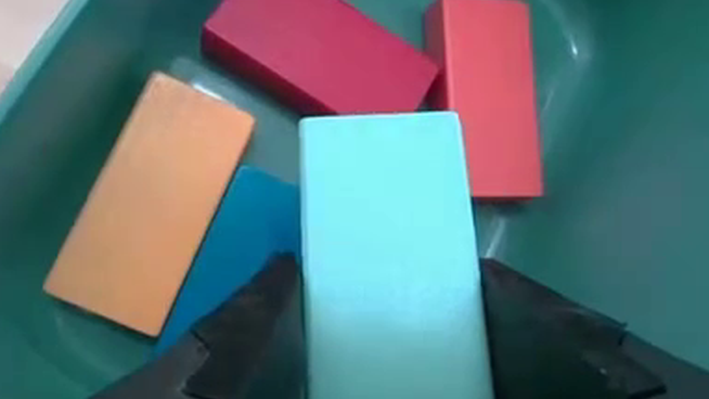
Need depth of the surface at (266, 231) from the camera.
15.4 cm
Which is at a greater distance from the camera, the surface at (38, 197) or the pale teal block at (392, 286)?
the surface at (38, 197)
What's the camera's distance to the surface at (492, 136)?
16.9 cm
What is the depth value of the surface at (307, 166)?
10.1 cm
